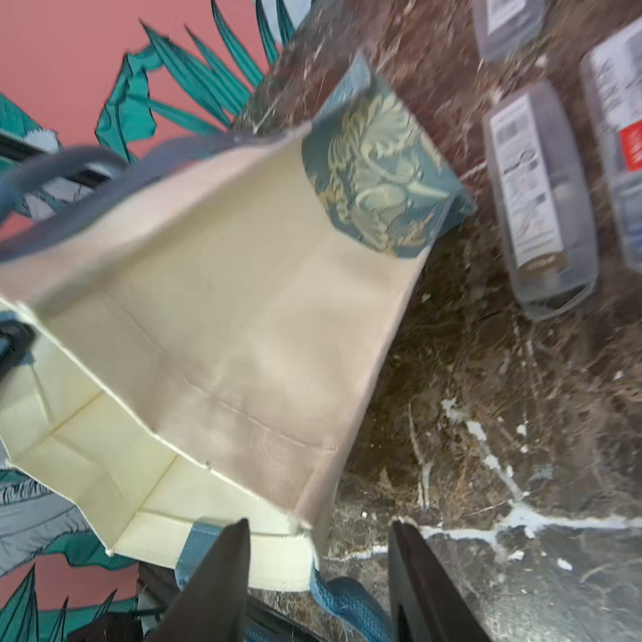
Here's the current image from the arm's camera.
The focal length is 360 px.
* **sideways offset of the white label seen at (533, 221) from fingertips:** Right by 12.5 centimeters
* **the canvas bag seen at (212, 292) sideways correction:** Left by 4.8 centimeters
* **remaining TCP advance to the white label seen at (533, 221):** 15.4 centimeters
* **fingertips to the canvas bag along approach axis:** 8.9 centimeters
